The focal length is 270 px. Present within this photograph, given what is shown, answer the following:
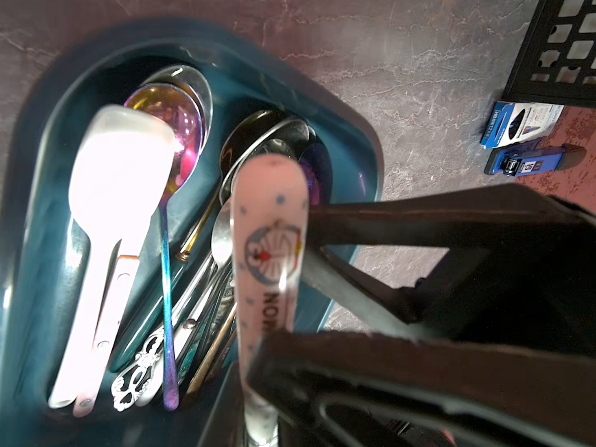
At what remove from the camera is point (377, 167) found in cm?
15.3

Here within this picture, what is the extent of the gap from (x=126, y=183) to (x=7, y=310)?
0.204 ft

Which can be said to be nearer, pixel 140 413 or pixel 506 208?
pixel 506 208

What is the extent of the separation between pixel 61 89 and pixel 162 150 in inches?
2.29

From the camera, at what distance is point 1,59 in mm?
91

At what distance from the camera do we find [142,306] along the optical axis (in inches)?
6.35

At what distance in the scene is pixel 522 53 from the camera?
33.2 cm

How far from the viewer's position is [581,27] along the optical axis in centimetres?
29.8

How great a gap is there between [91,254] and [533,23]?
0.452 m

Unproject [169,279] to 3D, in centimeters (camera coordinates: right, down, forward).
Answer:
(-7.7, 3.1, 15.6)

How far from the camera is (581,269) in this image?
0.084m

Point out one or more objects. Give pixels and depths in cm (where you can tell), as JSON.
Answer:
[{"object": "spoon", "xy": [268, 246]}, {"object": "storage box", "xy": [1, 297], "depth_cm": 6.9}]

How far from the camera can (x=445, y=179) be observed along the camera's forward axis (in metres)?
0.360

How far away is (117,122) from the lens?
101 millimetres

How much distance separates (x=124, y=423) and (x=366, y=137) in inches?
9.53

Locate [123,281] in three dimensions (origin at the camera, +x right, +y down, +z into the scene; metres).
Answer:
(-0.099, 0.031, 0.144)

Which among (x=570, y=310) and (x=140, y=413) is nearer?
(x=570, y=310)

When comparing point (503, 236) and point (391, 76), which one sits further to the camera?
point (391, 76)
